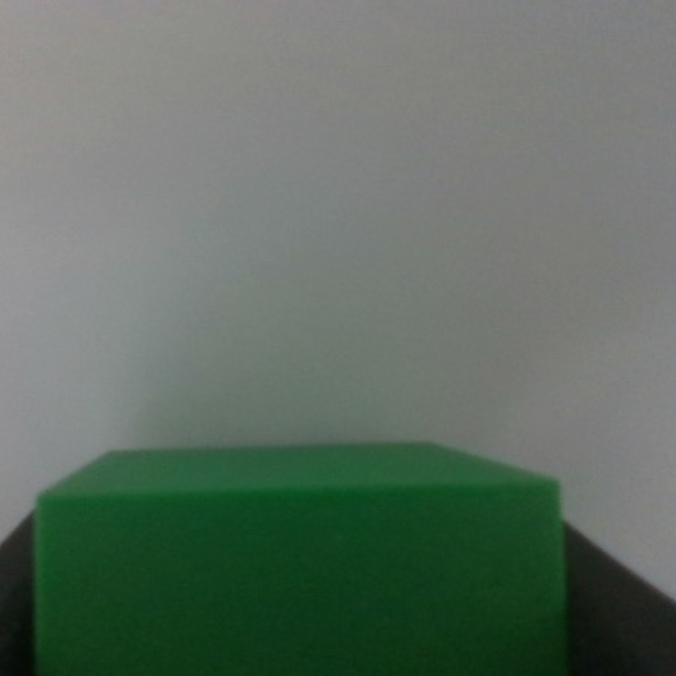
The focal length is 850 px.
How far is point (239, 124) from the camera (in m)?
0.14
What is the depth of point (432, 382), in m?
0.15
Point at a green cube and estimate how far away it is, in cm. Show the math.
Pixel: (308, 560)
Opposite edges: (36, 559), (562, 559)
Size in pixels = 562 − 36 = 526 px
Physical size ≈ 5.5 cm
Depth = focal length × physical size ÷ size in pixels = 850 × 5.5 ÷ 526 = 8.9 cm
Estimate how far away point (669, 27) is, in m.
0.15
